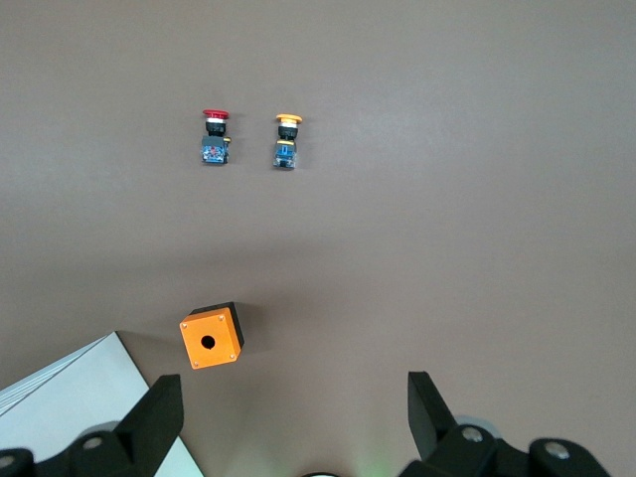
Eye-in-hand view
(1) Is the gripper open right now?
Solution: Yes, the jaws are apart.
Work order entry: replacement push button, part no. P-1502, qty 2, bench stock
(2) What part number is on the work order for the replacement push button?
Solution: P-1502
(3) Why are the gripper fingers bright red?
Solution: They aren't, they're black.
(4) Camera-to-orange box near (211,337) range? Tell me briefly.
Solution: Roughly 60.4 centimetres from the viewpoint.
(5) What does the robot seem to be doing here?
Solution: It seems to be getting ready to pick up or sort small parts laid out on a grey surface.
